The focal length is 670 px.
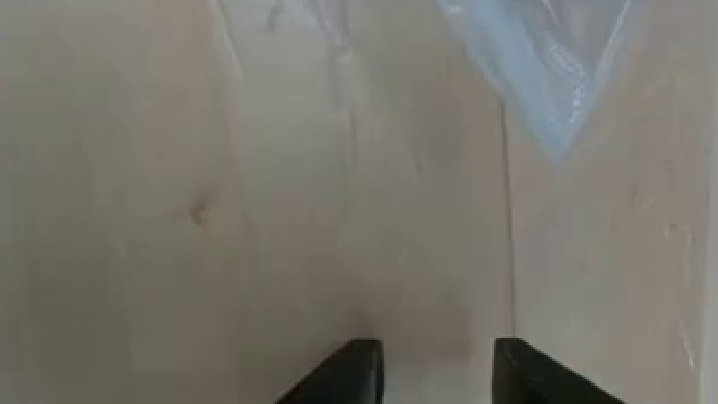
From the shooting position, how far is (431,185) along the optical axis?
0.090 m

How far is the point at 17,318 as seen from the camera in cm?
7.5

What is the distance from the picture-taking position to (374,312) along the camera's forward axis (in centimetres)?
9.2

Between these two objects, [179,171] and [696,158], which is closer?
[179,171]

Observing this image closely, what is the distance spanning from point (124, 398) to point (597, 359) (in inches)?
3.05

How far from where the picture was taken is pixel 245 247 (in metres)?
0.083

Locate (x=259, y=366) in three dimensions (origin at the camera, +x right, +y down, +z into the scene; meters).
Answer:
(-0.013, 0.022, 0.088)

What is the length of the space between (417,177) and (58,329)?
1.89 inches

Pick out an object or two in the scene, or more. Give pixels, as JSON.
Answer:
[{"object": "clear packet", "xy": [567, 3]}]

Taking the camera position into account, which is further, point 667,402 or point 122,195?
point 667,402

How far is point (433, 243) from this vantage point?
9.3cm

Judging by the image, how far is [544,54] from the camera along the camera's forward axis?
0.098 m

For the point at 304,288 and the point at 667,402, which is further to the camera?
the point at 667,402

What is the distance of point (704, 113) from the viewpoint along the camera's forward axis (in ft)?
0.362

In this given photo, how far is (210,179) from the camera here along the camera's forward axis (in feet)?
0.262

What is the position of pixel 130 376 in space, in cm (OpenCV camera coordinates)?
(-2.8, 2.2, 8.1)

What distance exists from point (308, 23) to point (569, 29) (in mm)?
39
